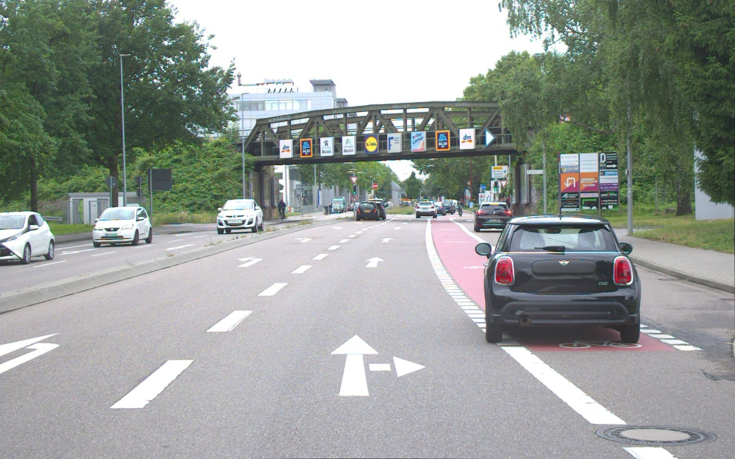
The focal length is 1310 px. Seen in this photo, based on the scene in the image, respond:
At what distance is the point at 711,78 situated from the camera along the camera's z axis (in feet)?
118

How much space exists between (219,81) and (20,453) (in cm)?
7156

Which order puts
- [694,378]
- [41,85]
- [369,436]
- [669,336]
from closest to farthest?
1. [369,436]
2. [694,378]
3. [669,336]
4. [41,85]

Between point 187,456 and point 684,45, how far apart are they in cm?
3106

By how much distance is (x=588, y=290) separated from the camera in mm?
13508

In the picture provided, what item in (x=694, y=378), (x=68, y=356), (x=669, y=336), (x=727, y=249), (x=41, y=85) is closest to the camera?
(x=694, y=378)

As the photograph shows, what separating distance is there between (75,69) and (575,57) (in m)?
27.3

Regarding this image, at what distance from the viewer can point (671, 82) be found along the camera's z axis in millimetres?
45118

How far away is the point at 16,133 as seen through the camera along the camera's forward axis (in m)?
52.4

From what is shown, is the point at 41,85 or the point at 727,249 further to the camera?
the point at 41,85

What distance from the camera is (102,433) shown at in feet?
28.5

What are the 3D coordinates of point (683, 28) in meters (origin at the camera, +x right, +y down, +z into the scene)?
(9.05, -5.55, 37.23)

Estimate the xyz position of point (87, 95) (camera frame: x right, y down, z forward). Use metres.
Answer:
(-15.04, -6.99, 71.04)

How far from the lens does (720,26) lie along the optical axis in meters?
35.7

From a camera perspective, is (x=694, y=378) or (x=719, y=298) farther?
(x=719, y=298)

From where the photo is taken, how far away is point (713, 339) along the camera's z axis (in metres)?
14.9

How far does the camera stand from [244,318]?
1724cm

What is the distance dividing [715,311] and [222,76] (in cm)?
6237

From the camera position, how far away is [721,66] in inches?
1419

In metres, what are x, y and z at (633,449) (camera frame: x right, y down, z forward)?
(1.68, 1.40, 8.22)

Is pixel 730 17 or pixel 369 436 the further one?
pixel 730 17

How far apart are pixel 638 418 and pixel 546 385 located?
174 cm

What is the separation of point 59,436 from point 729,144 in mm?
31021
